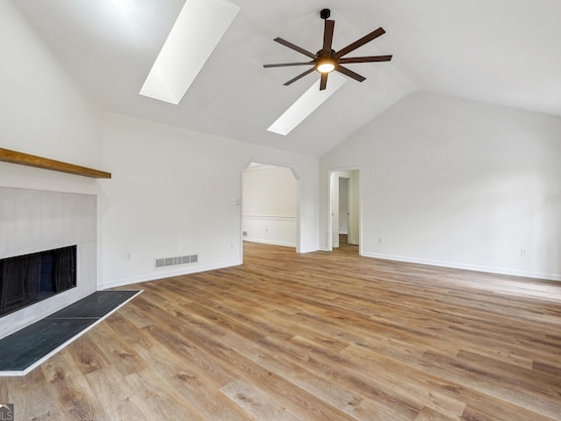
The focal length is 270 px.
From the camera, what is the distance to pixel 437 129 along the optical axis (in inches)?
226

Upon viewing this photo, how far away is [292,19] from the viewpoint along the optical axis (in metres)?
3.28

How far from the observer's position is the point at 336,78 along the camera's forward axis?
483 cm

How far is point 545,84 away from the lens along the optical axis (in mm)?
3560

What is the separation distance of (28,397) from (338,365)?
2.06 meters

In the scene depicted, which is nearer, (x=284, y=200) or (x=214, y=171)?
(x=214, y=171)

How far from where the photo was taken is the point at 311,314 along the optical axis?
310cm

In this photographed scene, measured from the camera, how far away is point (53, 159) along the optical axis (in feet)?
10.0

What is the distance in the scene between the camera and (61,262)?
3242 millimetres

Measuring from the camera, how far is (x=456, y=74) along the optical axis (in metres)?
4.23

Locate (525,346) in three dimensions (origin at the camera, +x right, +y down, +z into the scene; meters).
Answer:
(2.11, 1.18, 2.44)

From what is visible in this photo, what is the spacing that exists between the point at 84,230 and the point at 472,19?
5.03 meters

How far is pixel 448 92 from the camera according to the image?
5258 mm

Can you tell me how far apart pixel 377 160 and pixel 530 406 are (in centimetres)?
548

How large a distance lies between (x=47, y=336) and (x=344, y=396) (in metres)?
2.65

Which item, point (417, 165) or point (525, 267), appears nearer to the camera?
point (525, 267)

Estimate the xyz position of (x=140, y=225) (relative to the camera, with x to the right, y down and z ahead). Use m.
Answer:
(-2.22, 0.24, 4.26)

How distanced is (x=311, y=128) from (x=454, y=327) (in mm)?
4465

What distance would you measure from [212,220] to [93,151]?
2208 mm

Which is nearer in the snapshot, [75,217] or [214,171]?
[75,217]

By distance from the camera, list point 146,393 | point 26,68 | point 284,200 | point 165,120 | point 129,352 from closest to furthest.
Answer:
point 146,393 → point 129,352 → point 26,68 → point 165,120 → point 284,200

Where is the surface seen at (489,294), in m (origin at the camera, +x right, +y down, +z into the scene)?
(2.89, 1.16, 3.89)

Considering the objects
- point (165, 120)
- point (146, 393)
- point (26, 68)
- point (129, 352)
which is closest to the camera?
point (146, 393)
